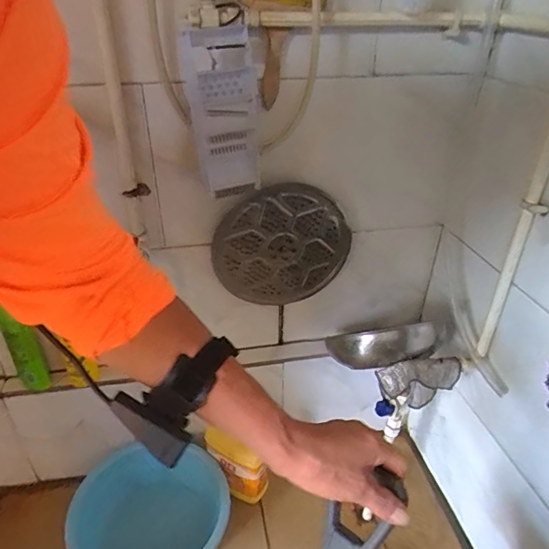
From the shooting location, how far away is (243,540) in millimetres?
1002

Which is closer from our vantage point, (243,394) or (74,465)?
(243,394)

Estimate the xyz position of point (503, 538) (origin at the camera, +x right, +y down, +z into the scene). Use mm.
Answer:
(451, 519, 887)

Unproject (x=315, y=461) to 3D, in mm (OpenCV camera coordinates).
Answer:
(32, 146, 353)

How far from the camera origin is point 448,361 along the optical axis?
2.802 ft

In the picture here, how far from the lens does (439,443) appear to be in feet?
3.49

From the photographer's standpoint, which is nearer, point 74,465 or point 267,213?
point 267,213

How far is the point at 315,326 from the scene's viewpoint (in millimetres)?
1053

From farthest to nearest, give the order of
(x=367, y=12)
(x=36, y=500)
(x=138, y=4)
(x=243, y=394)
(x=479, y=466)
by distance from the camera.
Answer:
(x=36, y=500), (x=479, y=466), (x=367, y=12), (x=138, y=4), (x=243, y=394)

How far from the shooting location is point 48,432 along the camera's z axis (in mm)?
1044

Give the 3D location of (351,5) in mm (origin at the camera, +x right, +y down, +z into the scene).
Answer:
(129, -452, 758)

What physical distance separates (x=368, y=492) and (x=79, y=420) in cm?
88.2

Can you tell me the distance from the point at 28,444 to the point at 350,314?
0.80 meters

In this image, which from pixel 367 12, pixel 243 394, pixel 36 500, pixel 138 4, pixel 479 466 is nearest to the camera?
pixel 243 394

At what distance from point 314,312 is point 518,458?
0.49 metres

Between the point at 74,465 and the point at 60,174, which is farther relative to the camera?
the point at 74,465

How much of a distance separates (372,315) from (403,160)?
352 millimetres

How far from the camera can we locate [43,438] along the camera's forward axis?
1.04 metres

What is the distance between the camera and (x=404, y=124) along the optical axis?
0.91 meters

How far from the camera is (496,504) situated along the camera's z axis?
89.4cm

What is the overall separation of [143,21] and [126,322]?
542mm

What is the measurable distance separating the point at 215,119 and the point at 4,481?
942 millimetres

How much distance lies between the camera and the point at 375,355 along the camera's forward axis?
0.87 m
